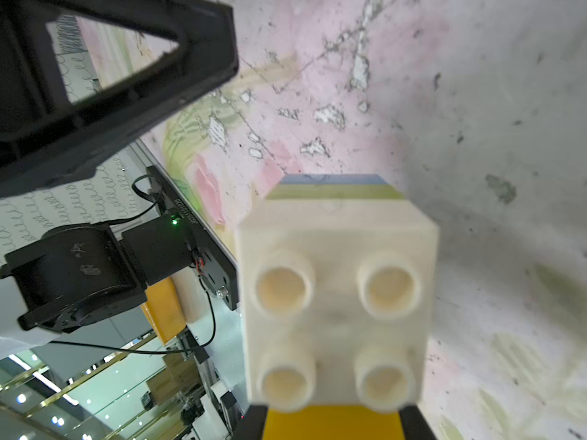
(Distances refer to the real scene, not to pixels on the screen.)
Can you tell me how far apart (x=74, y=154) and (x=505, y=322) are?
139 millimetres

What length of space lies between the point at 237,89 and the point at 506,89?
137 millimetres

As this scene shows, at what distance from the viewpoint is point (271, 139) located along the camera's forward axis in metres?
0.167

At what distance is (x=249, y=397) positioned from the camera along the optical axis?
0.069m

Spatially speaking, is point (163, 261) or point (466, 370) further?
point (163, 261)

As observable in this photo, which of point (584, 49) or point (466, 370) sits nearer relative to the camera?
point (584, 49)

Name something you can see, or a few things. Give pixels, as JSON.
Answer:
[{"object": "white square brick", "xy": [337, 309]}]

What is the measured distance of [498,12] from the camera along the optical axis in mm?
68

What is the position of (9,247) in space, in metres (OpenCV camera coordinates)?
(-0.511, 0.048, 0.624)

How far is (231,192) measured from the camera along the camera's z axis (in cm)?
24.2

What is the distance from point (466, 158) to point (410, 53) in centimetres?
3.3

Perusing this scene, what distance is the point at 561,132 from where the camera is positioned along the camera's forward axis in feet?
0.216

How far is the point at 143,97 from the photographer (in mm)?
95

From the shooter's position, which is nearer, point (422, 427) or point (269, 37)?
point (422, 427)

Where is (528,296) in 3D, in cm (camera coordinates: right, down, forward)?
(7.1, 2.2, 8.5)

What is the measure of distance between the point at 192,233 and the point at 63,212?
451mm

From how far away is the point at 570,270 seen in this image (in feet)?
0.242

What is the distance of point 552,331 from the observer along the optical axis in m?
0.083
